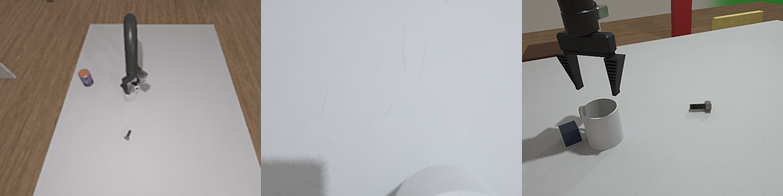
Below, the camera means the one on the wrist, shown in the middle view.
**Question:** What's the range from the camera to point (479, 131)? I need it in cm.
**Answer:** 25

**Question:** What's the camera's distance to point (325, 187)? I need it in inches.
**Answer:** 10

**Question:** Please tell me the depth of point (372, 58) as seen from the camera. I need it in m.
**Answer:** 0.26

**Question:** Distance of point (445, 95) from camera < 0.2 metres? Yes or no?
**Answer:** No.

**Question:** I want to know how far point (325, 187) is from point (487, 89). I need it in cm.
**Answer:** 15

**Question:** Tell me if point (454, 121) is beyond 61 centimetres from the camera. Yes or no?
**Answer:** No.

